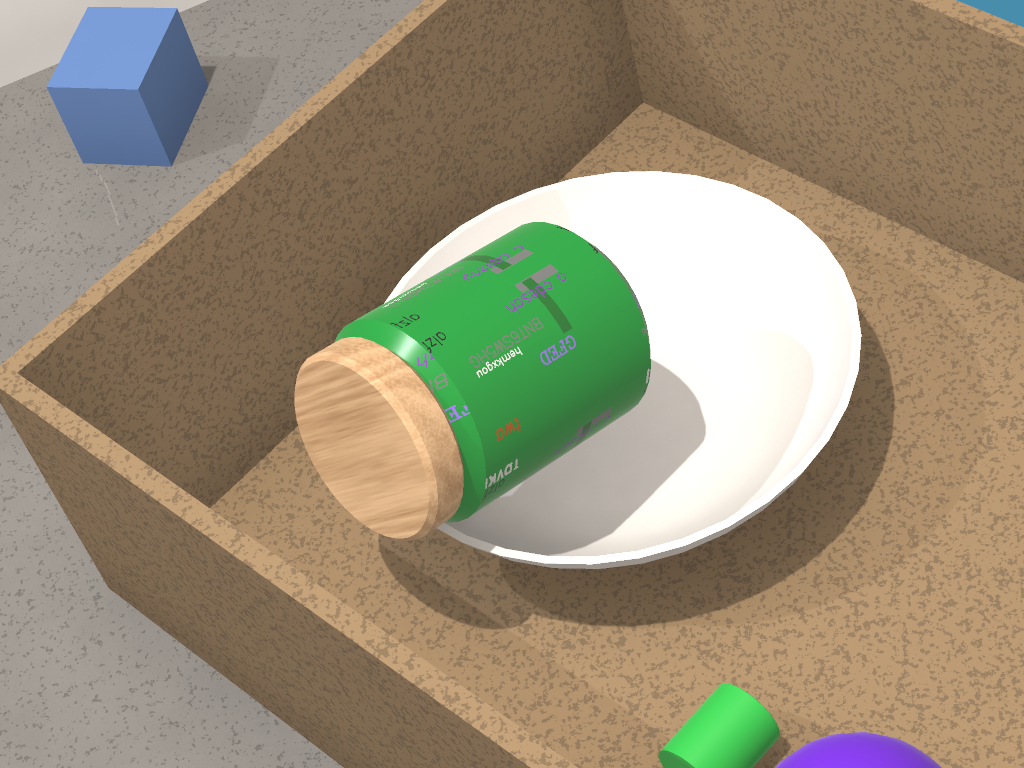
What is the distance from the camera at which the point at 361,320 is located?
0.72 m

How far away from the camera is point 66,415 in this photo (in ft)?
2.31

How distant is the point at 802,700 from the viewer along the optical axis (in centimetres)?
72.3

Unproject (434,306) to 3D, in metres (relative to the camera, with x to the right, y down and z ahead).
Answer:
(-0.025, -0.025, 0.713)

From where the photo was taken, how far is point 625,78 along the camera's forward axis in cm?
89.9

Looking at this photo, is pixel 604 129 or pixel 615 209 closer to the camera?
pixel 615 209

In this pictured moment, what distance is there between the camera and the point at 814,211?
0.86 meters

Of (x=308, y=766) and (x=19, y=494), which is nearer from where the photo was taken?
(x=308, y=766)

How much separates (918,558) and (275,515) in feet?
0.76

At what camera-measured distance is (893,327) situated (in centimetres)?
81.4

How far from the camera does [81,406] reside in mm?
750

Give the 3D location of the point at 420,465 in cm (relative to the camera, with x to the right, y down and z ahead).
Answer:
(-2.8, 2.5, 69.2)

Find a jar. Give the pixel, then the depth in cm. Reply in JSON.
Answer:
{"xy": [473, 380], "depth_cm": 69.8}

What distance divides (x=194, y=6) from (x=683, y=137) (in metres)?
0.25

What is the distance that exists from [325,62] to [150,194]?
0.322 ft

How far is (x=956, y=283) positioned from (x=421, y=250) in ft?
0.65

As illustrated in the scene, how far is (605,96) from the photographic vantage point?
0.89m
